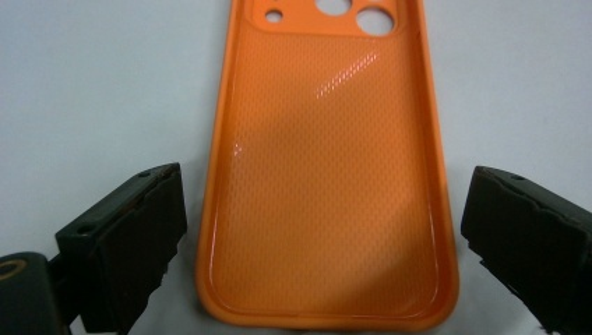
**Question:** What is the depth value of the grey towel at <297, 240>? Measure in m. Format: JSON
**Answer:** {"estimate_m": null}

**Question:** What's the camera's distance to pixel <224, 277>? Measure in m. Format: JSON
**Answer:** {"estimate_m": 0.093}

